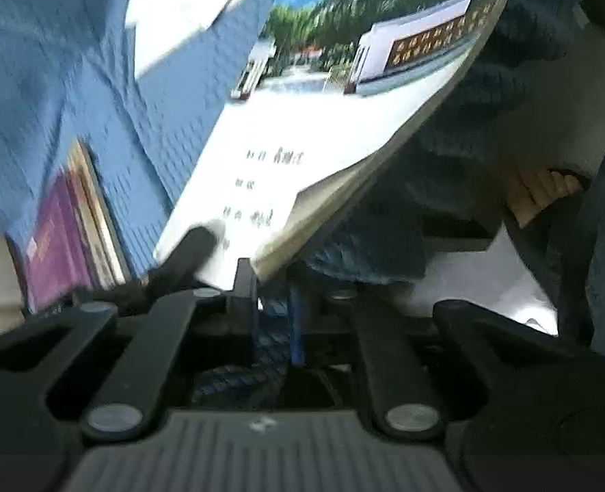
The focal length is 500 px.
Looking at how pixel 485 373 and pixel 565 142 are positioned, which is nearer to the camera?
pixel 485 373

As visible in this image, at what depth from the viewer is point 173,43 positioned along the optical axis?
15.21 inches

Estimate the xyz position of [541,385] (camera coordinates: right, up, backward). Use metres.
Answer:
(0.033, -0.020, -0.063)

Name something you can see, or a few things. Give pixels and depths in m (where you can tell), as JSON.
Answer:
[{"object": "purple book", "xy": [63, 248], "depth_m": 0.464}, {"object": "thin white notebook", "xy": [346, 111]}]

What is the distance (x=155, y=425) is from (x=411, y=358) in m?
0.039

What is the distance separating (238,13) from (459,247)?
0.383 meters

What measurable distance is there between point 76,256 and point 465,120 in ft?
1.180

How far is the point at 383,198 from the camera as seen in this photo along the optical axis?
0.372 m

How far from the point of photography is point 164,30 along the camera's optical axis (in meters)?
0.398

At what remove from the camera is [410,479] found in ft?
0.168

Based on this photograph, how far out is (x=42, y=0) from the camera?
0.450 m

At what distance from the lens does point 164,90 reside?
0.399 meters

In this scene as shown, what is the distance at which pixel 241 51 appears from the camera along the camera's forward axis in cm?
32.3

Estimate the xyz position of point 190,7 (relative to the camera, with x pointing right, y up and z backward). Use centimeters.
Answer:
(-8.9, 18.8, -36.5)

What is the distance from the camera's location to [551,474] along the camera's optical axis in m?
0.048

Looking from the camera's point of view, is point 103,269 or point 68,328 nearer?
point 68,328

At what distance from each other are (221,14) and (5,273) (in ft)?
1.903

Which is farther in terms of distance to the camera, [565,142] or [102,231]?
[565,142]
